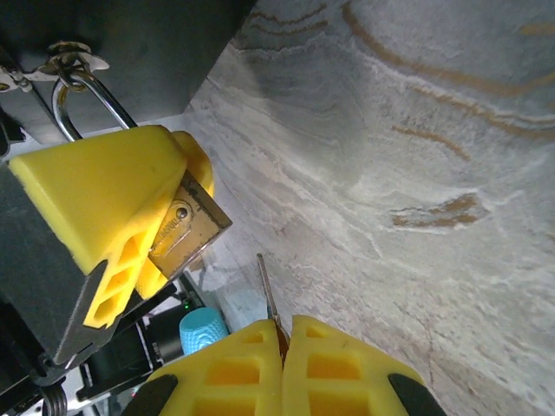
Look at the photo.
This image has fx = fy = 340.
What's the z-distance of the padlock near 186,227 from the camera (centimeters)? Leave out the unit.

9.3

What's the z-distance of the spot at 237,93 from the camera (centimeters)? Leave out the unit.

14.2

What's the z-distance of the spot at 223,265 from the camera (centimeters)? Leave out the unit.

26.6

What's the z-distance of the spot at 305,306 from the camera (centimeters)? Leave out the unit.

14.8

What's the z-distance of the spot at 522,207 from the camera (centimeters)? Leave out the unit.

5.6

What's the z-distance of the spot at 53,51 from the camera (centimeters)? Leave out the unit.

9.9

